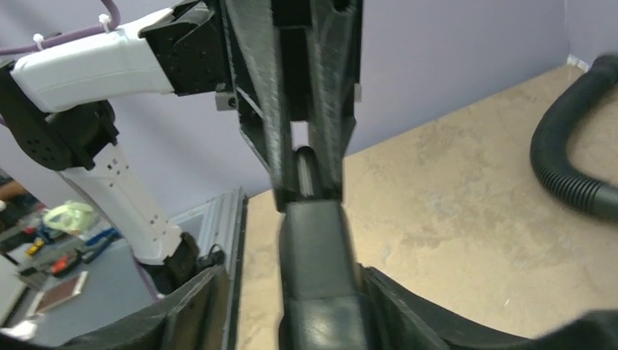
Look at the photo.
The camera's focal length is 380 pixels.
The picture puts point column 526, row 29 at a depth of 28.4 inches.
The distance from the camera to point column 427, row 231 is 22.7 inches.
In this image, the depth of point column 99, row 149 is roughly 17.5 inches.
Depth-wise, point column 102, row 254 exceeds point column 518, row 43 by 8.8 inches.
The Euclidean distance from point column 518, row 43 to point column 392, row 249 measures 19.1 inches.
